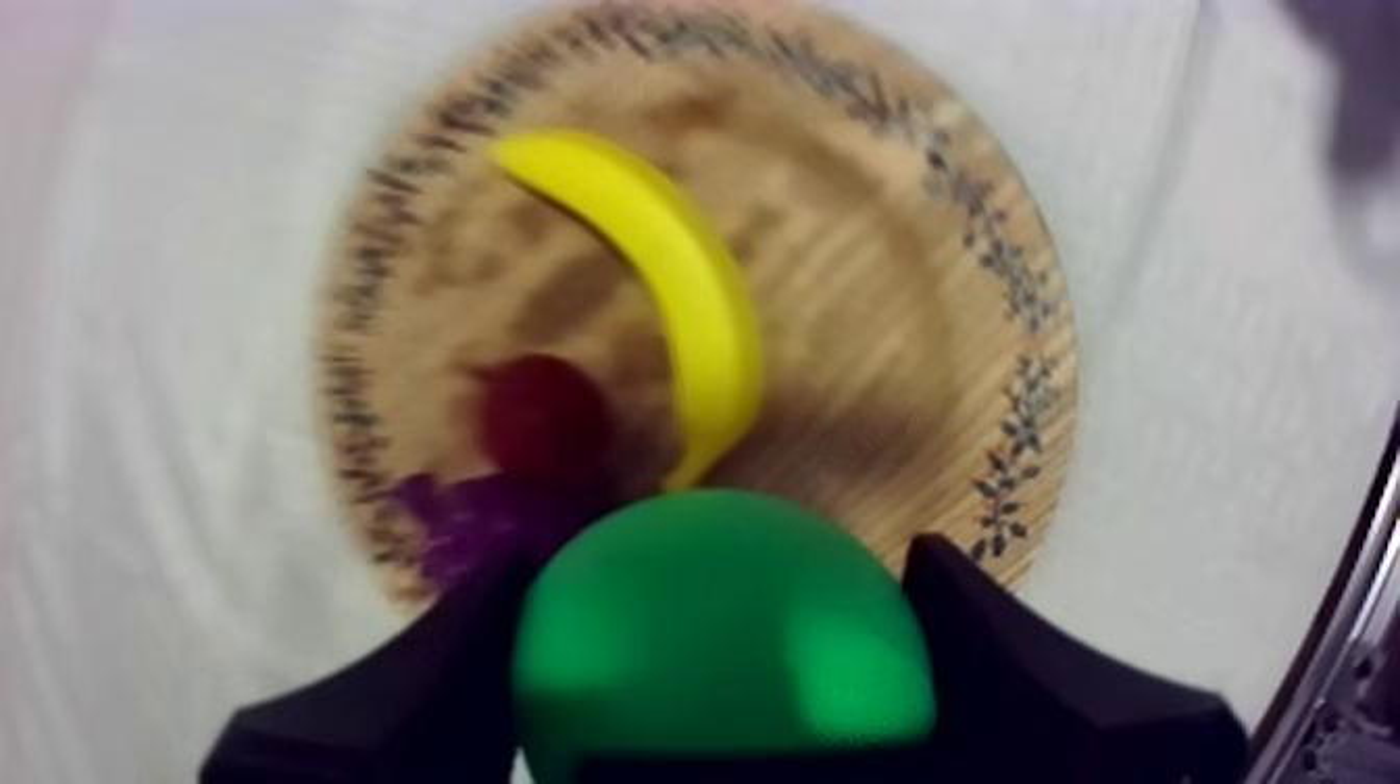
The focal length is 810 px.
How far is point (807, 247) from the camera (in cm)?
31.7
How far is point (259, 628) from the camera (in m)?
0.375
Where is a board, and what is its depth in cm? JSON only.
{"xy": [896, 311], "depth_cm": 31.3}
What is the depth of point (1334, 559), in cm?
29.5
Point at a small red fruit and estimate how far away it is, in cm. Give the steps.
Position in the image: (544, 413)
Endpoints: (475, 416), (608, 423)
Apparent span = √((608 − 475)² + (423 − 416)²) = 133 px
Physical span ≈ 5.2 cm
Depth = focal length × physical span / apparent span = 810 × 5.2 / 133 = 31.7 cm
